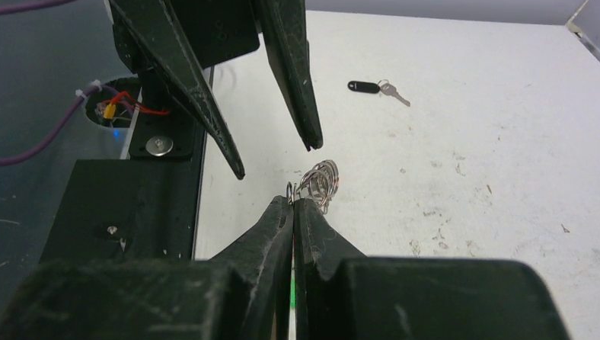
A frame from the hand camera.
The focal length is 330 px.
Give an estimate of the distance between the spot at (x=198, y=295) and the spot at (x=334, y=215).
(A) 6.7 inches (B) 13.1 inches (C) 3.4 inches
B
Depth check: which is nearer the camera, the spot at (x=311, y=236) or the spot at (x=39, y=30)?
(A) the spot at (x=311, y=236) (B) the spot at (x=39, y=30)
A
What's the z-distance of the spot at (x=334, y=215) from the camera?
(A) 14.2 inches (B) 8.7 inches
A
Am I right that the spot at (x=33, y=105) is closer to the camera than the spot at (x=258, y=26), or not?
(A) No (B) Yes
A
